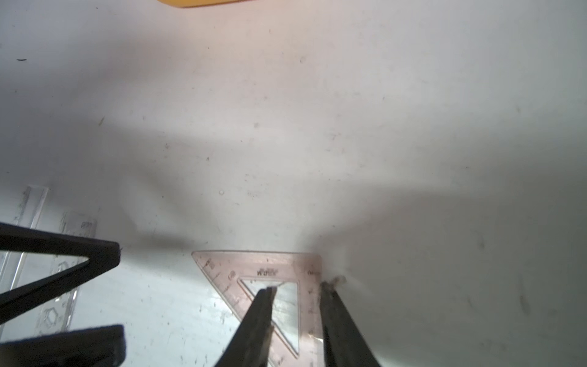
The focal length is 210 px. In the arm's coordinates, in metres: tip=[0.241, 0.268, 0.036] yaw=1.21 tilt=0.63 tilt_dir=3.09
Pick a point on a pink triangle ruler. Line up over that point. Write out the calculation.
Pink triangle ruler: pixel (263, 265)
Where the gripper would land: (304, 280)
Offset right in the image: about -0.025 m
Offset up in the image: about 0.007 m
Image right, in the arm's axes = (cos(yaw), sin(yaw)) = (cos(1.21), sin(1.21)) = (0.353, 0.936)
Image up, in the arm's axes = (-sin(yaw), cos(yaw)) = (-0.936, 0.353)
Move = offset right * image right + offset up * image up = -0.025 * (0.353, 0.936) + 0.007 * (-0.936, 0.353) = (-0.015, -0.021) m
Target = tip + move = (0.241, 0.268) + (-0.015, -0.021) = (0.226, 0.247) m
Distance to move = sqrt((-0.015)^2 + (-0.021)^2) = 0.026 m
Lined up before the move (within 0.02 m)? 0.026 >= 0.02, so no
